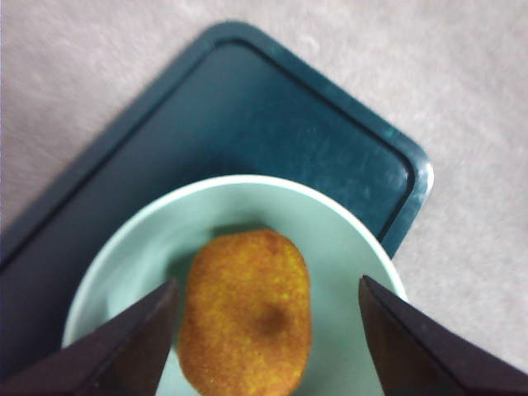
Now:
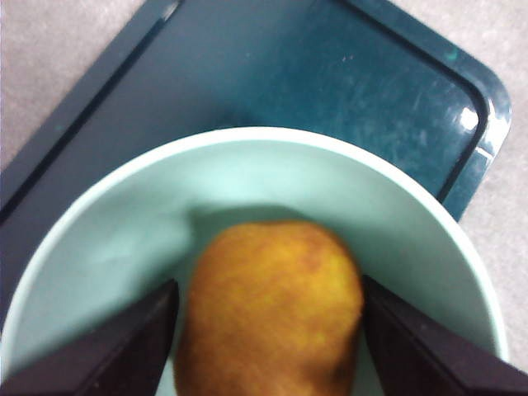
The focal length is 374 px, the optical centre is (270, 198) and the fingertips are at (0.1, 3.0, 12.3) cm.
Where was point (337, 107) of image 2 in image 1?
[303, 165]
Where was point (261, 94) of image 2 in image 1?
[246, 151]
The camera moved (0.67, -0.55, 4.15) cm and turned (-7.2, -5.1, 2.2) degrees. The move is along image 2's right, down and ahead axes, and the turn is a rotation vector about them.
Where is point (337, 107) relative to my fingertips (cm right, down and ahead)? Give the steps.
Same point in image 1: (303, 165)
Lens distortion: small
With the camera's turn undone = (303, 165) rotated by (7.2, 5.1, -2.2) degrees = (336, 114)
Disparity in y = 114 − 107 = 7 px, too small to triangulate
Estimated depth ≈ 16.6 cm
Right of the camera = (x − centre x) × depth / focal length = (337 − 270) × 16.6 / 374 = 3.0 cm
Down from the camera = (y − centre y) × depth / focal length = (107 − 198) × 16.6 / 374 = -4.0 cm
From the fingertips = (right, down, depth) − fingertips = (3.0, -4.0, 16.6) − (0.1, 3.0, 12.3) = (2.9, -7.0, 4.3) cm
Between the fingers? no
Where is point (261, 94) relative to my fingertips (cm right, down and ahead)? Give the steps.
Same point in image 1: (246, 151)
Lens distortion: small, but the parallax is too slight for a reliable depth
Estimated depth ≈ 16.5 cm
Right of the camera = (x − centre x) × depth / focal length = (261 − 270) × 16.5 / 374 = -0.4 cm
Down from the camera = (y − centre y) × depth / focal length = (94 − 198) × 16.5 / 374 = -4.6 cm
From the fingertips = (right, down, depth) − fingertips = (-0.4, -4.6, 16.5) − (0.1, 3.0, 12.3) = (-0.5, -7.6, 4.2) cm
Between the fingers? no
